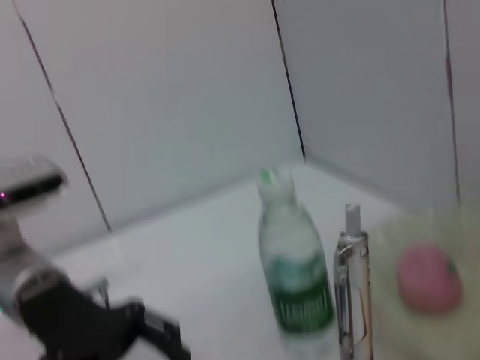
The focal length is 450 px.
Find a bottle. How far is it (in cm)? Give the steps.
Position in the image: (292, 256)
Edges: (264, 269), (324, 257)
Apparent size = √((324 - 264)² + (269 - 257)²) = 61 px
True size ≈ 5.7 cm
Depth = focal length · true size / apparent size = 450 · 5.7 / 61 = 42.0 cm
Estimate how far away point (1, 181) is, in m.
0.39
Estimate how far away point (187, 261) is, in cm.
66.2
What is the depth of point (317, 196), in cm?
74.8
